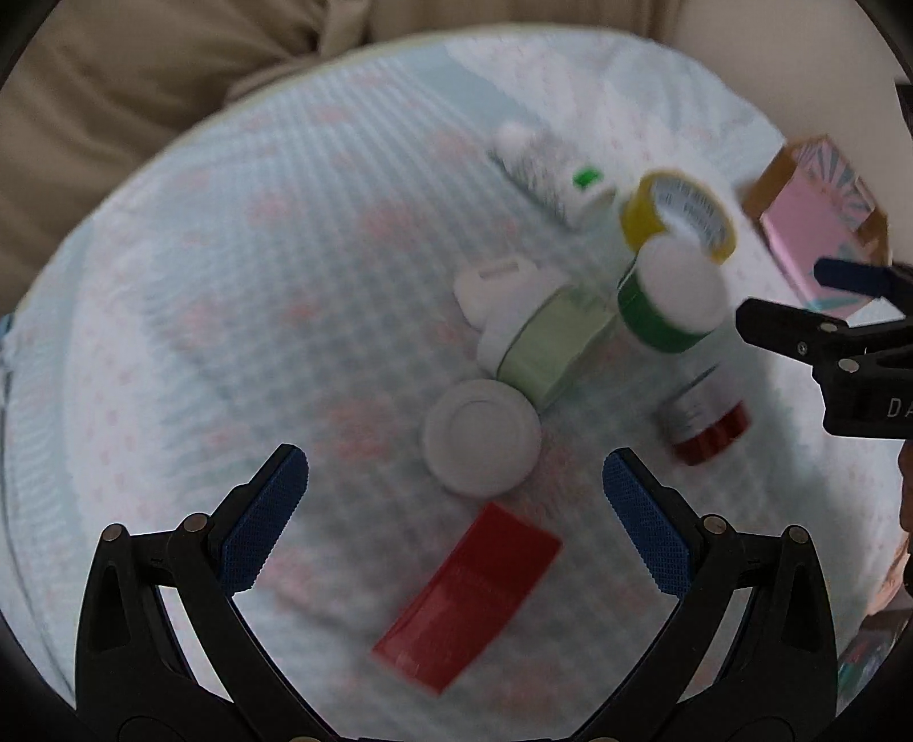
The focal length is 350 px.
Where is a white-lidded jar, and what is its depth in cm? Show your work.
Position in the image: (482, 436)
Edges: (439, 481), (524, 396)
Apparent size = sqrt((524 - 439)**2 + (481 - 396)**2) = 120 px
Real size ~ 5.8 cm
Distance = focal length * real size / apparent size = 350 * 5.8 / 120 = 16.9 cm
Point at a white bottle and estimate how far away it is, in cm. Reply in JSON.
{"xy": [548, 171], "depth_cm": 22.1}
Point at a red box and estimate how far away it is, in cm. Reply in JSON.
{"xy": [468, 599], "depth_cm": 12.3}
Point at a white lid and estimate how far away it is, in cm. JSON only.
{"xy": [670, 299], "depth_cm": 17.1}
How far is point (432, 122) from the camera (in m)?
0.277
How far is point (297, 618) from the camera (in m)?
0.135
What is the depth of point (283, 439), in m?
0.175
